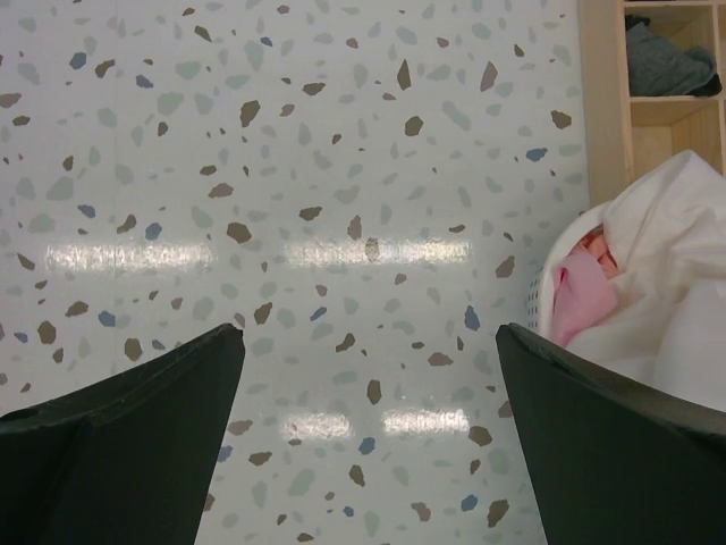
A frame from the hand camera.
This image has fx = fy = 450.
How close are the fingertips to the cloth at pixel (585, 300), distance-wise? Looks like 18.4 cm.
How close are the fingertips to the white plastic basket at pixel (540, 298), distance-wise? Looks like 18.6 cm.
